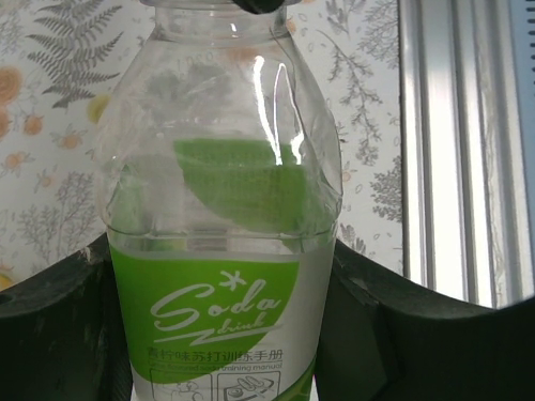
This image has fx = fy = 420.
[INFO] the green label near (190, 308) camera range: 4 inches
